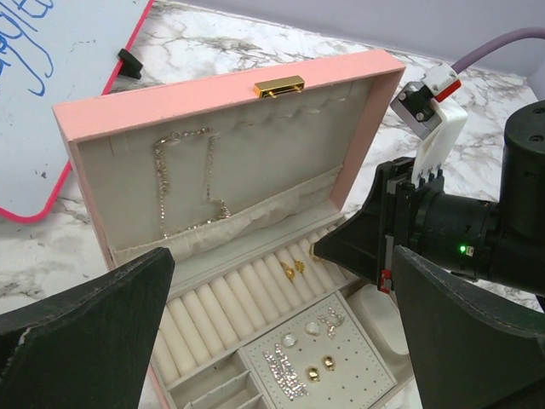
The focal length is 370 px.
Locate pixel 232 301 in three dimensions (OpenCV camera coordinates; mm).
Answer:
(-35, 85, 326)

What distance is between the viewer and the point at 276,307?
334 mm

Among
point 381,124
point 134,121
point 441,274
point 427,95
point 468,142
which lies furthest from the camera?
point 468,142

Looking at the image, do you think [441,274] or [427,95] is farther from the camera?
[427,95]

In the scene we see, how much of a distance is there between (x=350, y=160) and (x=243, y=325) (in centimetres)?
17.9

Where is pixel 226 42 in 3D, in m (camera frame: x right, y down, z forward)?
(-0.073, -0.263, 0.606)

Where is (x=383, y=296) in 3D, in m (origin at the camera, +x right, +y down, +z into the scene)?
(0.108, 0.089, 0.349)

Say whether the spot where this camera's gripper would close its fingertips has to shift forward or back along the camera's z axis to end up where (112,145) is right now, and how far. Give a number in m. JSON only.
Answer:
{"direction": "forward", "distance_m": 0.051}

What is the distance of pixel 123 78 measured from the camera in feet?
1.662

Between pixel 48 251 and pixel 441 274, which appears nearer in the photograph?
pixel 441 274

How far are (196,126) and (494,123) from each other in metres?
0.700

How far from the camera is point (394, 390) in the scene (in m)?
0.312

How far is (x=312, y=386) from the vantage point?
298 millimetres

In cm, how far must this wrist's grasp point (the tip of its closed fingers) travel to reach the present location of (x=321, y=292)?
21.8

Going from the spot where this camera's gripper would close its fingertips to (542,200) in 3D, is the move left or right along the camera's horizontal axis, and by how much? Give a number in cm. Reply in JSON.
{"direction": "right", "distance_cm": 13.7}

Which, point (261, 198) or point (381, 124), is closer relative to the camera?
point (261, 198)

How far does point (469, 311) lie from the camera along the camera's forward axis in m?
0.080

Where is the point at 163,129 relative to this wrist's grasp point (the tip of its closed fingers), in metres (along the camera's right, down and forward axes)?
(-0.064, -0.062, 0.061)

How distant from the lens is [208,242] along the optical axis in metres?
0.302

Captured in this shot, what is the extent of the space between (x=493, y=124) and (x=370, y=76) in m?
0.569

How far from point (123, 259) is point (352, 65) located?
212mm

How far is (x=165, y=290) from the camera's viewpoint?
144 mm

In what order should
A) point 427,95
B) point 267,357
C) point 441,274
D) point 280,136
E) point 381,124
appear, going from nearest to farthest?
1. point 441,274
2. point 427,95
3. point 280,136
4. point 267,357
5. point 381,124

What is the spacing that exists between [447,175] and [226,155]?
1.524ft

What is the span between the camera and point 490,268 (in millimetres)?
232

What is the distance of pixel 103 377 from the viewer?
0.323 ft

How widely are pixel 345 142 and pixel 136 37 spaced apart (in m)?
0.396
